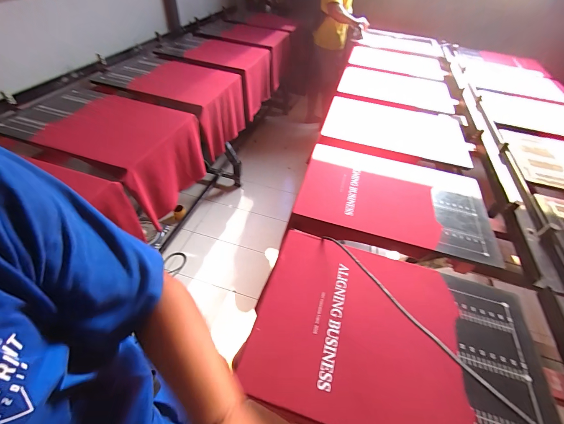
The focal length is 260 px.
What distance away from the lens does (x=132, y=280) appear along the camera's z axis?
0.281 metres

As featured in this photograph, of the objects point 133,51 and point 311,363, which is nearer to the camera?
point 311,363

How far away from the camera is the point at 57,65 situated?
1.342m

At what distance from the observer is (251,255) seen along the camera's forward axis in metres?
1.767

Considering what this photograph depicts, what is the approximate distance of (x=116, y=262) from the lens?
10.63 inches

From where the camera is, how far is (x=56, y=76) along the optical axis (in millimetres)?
1310

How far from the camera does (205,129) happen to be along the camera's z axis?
1394 mm

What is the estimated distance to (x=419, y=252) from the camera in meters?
0.751

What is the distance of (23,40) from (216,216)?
4.389 ft

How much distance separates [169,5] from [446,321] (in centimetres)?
264.1

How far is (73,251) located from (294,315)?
465 millimetres

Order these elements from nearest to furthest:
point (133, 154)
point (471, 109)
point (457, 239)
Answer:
point (457, 239) → point (133, 154) → point (471, 109)

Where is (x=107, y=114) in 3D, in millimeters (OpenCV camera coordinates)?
(-795, -445, 1197)

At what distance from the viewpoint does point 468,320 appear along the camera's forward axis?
1.995 ft

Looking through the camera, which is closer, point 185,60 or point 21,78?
point 21,78

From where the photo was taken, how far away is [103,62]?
1.514 meters

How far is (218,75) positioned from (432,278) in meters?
1.562

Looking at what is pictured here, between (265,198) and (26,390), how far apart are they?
6.649 feet

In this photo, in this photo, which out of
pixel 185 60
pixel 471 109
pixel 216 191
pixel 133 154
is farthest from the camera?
pixel 216 191

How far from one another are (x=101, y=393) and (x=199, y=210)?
1.794 meters

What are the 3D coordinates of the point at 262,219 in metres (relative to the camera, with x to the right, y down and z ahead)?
(-0.153, 0.060, 2.031)

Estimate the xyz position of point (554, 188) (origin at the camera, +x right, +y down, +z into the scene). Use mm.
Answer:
(1057, -92, 1022)

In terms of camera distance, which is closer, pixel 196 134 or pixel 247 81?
pixel 196 134
